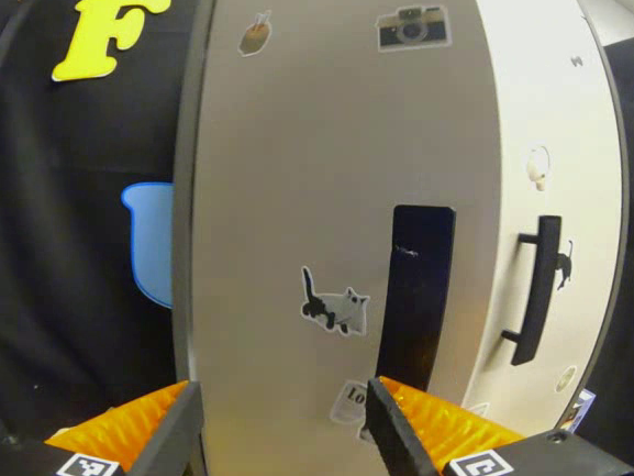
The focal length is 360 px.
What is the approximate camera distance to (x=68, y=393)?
0.659 metres

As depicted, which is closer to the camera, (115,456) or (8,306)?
(115,456)

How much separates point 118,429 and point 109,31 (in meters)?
0.953

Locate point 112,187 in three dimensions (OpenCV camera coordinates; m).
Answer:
(-0.445, -0.122, 0.667)

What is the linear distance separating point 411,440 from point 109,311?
2.579 ft

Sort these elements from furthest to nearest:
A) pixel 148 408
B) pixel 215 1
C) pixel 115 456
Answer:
pixel 215 1 → pixel 148 408 → pixel 115 456

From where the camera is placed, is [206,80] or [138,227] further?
[138,227]

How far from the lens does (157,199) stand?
0.690 m

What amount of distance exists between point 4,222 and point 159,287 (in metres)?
0.442

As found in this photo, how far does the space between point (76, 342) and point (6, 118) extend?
0.666 m

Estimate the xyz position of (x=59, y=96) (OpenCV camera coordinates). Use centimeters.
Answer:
(-60.7, -38.1, 60.5)

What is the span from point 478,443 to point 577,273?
25.5 cm

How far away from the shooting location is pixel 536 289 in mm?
187

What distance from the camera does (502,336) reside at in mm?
207

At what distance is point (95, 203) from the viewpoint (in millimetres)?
660

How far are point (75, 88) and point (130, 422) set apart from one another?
34.08 inches

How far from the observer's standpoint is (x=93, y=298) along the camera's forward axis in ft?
2.213

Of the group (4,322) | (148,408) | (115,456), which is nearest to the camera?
(115,456)

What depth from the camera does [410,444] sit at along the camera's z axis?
91 millimetres

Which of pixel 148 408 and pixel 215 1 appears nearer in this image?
pixel 148 408

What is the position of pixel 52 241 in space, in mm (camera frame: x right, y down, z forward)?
(-600, 18, 635)

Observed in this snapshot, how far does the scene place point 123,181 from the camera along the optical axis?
0.672 m

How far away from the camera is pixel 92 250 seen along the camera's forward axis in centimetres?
66.7
